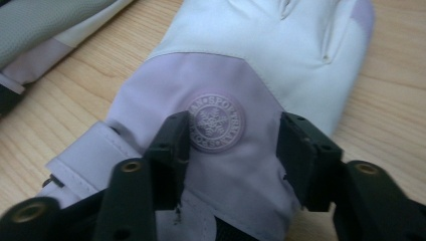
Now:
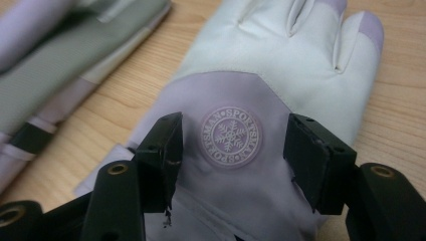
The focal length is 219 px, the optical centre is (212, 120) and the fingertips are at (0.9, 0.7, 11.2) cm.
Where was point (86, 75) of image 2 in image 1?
[61, 37]
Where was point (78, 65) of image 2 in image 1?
[53, 24]
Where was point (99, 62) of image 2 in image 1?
[76, 24]
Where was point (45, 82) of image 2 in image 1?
[12, 38]
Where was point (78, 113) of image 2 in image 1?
[50, 76]
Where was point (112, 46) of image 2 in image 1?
[90, 8]
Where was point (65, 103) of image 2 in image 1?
[36, 64]
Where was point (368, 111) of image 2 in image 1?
[346, 104]
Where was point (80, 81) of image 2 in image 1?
[54, 43]
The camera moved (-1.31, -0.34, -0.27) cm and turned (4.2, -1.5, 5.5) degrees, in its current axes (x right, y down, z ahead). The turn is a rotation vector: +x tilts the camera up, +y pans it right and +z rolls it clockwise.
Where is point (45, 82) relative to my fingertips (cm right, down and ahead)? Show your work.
Same point in image 1: (12, 38)
Lens distortion: small
Corrected for the turn = (12, 38) rotated by (-4.2, 1.5, -5.5) degrees = (20, 76)
Shift in x = 20 - 45 = -25 px
Pixels from centre = 20 - 212 = -192 px
Depth = (focal length · move right - pixels from centre · move ahead) / shift = (219 · (-1.31) - (-192) · (-0.27)) / (-25) = (-286.89 - 51.84) / (-25) = -338.73 / (-25) = 13.5 cm
Right of the camera = (x - centre x) · depth / focal length = (45 - 212) · 13.5 / 219 = -10.3 cm
Down from the camera = (y - centre y) · depth / focal length = (82 - 120) · 13.5 / 219 = -2.3 cm
From the fingertips = (right, down, depth) - fingertips = (-10.3, -2.3, 13.5) - (0.9, 0.7, 11.2) = (-11.2, -3.0, 2.3) cm
Is that point where the fingertips would close? no
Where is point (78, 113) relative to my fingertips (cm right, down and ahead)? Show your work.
Same point in image 1: (50, 76)
Lens distortion: small
Corrected for the turn = (50, 76) rotated by (-4.2, 1.5, -5.5) degrees = (58, 108)
Shift in x = 58 - 78 = -20 px
Pixels from centre = 58 - 212 = -154 px
Depth = (focal length · move right - pixels from centre · move ahead) / shift = (219 · (-1.31) - (-154) · (-0.27)) / (-20) = (-286.89 - 41.58) / (-20) = -328.47 / (-20) = 16.4 cm
Right of the camera = (x - centre x) · depth / focal length = (78 - 212) · 16.4 / 219 = -10.0 cm
Down from the camera = (y - centre y) · depth / focal length = (113 - 120) · 16.4 / 219 = -0.5 cm
From the fingertips = (right, down, depth) - fingertips = (-10.0, -0.5, 16.4) - (0.9, 0.7, 11.2) = (-10.9, -1.2, 5.2) cm
Is that point where the fingertips would close? no
